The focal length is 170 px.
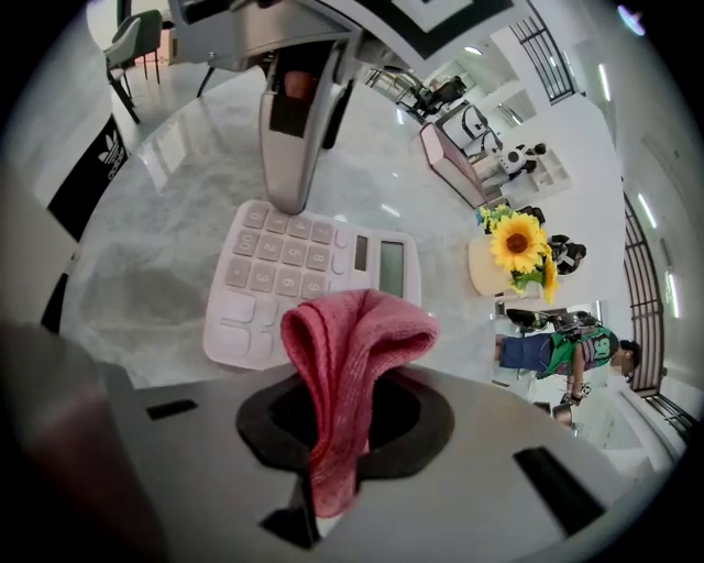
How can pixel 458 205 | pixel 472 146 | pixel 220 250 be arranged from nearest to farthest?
pixel 220 250
pixel 458 205
pixel 472 146

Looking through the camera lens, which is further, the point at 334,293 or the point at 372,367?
the point at 334,293

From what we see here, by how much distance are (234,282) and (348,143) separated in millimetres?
223

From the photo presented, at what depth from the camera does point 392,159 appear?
0.775 feet

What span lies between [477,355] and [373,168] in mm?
383

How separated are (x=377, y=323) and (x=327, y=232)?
0.259 feet

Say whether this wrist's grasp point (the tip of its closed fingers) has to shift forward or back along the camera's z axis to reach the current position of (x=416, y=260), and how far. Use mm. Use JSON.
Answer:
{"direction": "forward", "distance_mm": 27}

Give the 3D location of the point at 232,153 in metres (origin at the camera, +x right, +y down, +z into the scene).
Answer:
(-0.114, -0.117, 0.118)

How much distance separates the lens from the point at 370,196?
0.19m

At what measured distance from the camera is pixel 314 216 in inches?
5.02

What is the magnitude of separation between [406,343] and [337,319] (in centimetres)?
4.0

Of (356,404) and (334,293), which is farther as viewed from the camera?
(334,293)

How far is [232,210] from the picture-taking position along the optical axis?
0.372ft

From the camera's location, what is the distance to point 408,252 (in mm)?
136

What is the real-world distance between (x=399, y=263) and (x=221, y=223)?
147mm

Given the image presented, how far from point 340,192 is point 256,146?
0.335 ft

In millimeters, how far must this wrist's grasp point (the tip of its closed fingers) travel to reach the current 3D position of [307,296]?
45

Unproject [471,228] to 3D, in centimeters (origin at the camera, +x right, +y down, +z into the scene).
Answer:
(29.7, -11.6, 34.9)

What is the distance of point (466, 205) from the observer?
1.235ft

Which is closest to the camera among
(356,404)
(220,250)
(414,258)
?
(356,404)

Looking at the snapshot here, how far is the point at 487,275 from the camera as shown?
0.26 m

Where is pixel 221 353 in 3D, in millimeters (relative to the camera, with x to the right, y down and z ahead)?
(-80, 49, 82)

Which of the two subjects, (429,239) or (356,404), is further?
(429,239)

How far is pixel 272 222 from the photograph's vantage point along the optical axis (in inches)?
4.40

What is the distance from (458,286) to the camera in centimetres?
25.6

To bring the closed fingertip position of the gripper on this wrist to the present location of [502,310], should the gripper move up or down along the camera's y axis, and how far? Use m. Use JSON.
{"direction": "down", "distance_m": 0.568}

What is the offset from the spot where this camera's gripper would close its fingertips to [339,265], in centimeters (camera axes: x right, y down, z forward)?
(-0.2, -6.0, 1.6)
